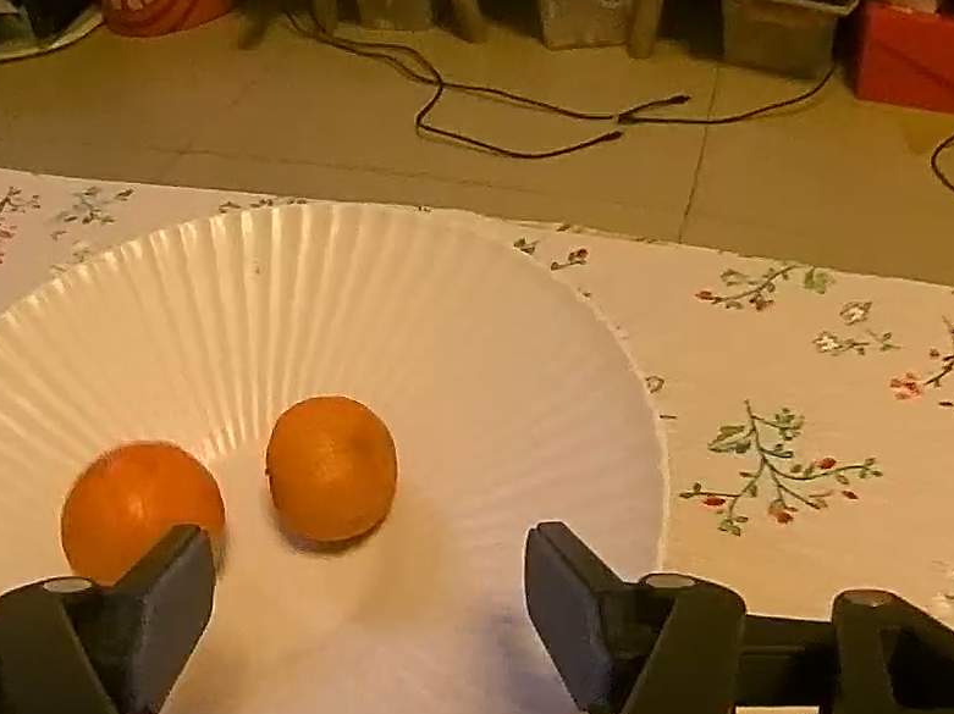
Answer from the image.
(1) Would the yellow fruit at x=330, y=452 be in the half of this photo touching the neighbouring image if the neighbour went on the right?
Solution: no
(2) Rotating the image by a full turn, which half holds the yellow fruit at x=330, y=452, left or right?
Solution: left
